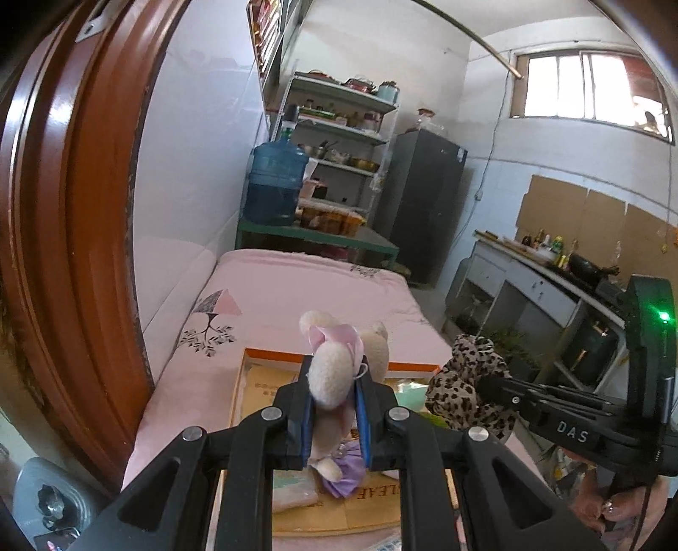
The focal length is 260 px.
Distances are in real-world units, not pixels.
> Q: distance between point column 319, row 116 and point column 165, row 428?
My estimate is 2.35 metres.
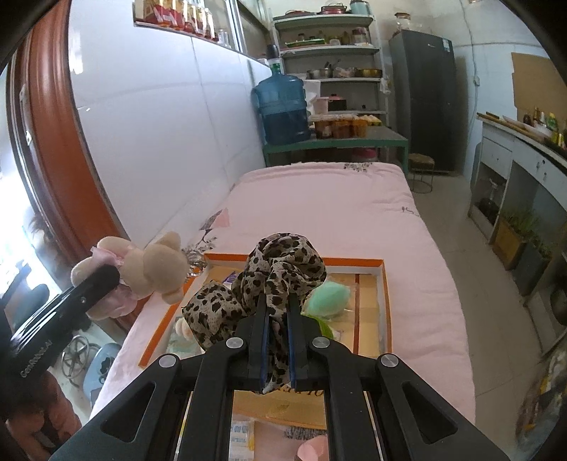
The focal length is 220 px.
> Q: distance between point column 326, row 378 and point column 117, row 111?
My estimate is 0.47 metres.
